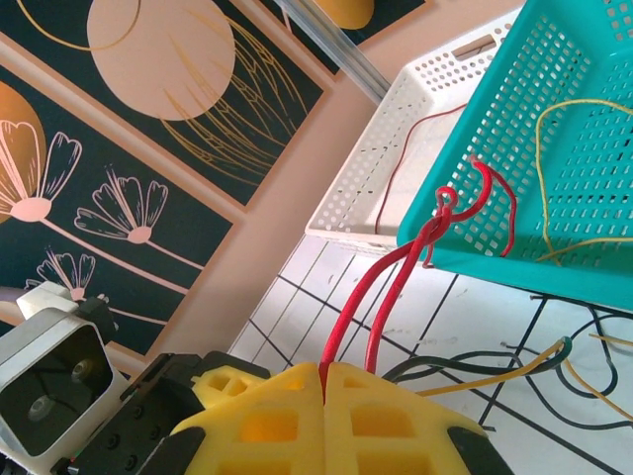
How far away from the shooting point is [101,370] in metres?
0.176

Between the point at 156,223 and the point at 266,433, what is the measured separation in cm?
72.6

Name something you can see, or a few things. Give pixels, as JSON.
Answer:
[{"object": "red cable", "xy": [395, 287]}]

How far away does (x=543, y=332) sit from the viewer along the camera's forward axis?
311mm

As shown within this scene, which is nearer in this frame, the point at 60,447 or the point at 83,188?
the point at 60,447

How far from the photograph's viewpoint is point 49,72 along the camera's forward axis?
63.5 cm

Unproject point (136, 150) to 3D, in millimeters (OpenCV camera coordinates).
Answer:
(-326, -165, 706)

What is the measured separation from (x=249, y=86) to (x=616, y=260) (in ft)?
2.261

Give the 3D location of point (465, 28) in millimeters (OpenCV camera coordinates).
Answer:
(247, -353, 641)

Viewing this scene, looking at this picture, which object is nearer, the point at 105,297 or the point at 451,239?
the point at 451,239

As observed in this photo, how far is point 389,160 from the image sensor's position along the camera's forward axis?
0.631 m

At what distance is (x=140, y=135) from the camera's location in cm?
70.6

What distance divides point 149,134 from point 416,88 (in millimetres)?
481

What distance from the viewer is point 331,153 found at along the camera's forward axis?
87.3cm

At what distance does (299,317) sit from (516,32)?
18.10 inches

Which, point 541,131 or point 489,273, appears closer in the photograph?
point 489,273

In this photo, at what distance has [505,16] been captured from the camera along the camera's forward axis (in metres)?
0.475

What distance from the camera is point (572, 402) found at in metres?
0.269
